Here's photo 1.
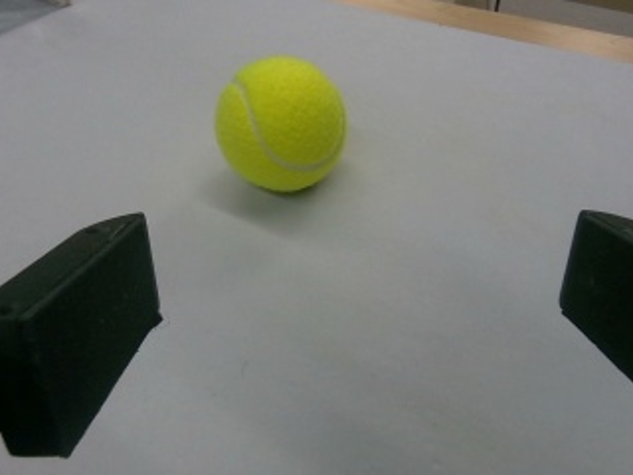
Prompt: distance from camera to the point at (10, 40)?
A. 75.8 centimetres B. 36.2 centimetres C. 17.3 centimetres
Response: B.

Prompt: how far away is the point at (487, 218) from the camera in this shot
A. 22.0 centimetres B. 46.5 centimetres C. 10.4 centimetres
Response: A.

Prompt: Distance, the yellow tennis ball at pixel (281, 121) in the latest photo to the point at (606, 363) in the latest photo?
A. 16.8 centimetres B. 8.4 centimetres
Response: A.

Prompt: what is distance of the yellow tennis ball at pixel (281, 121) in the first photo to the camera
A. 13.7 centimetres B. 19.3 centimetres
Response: B.

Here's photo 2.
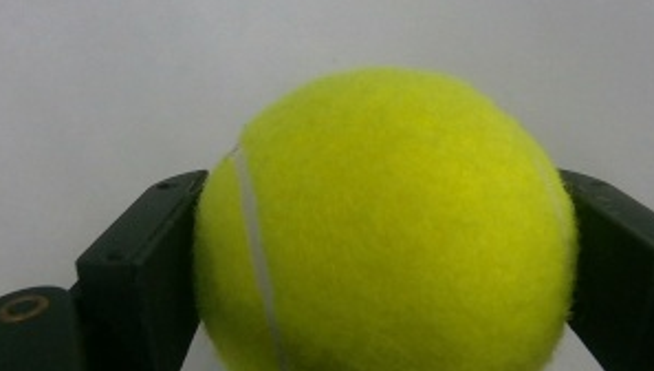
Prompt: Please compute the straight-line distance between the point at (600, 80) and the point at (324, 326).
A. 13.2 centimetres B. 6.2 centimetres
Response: A.

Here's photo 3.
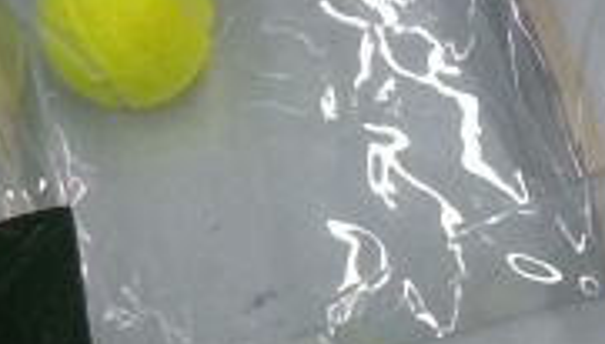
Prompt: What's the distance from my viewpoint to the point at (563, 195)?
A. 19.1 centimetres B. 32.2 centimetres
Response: B.

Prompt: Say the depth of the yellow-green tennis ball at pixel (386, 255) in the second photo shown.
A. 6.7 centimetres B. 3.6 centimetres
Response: A.

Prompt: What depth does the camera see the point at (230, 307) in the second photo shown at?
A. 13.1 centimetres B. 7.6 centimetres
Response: B.

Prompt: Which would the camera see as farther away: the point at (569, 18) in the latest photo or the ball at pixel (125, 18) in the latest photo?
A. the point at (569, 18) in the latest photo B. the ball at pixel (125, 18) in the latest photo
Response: A.

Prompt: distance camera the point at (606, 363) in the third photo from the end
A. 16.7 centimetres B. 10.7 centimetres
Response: A.

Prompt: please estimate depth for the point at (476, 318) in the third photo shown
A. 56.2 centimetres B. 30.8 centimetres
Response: B.

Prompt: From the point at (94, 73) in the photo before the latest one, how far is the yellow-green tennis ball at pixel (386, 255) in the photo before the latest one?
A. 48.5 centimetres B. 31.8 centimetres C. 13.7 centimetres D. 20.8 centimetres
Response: C.

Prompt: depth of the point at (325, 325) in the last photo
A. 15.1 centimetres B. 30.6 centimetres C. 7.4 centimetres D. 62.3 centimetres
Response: B.

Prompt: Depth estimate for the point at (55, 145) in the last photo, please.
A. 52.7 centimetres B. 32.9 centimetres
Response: B.

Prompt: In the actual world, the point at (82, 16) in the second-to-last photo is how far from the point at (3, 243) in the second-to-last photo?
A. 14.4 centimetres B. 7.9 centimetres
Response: B.

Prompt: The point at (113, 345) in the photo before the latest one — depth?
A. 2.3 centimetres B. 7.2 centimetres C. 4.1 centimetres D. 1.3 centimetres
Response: B.

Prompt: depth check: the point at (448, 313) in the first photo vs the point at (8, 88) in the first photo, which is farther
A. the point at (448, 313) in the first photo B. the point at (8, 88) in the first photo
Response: B.

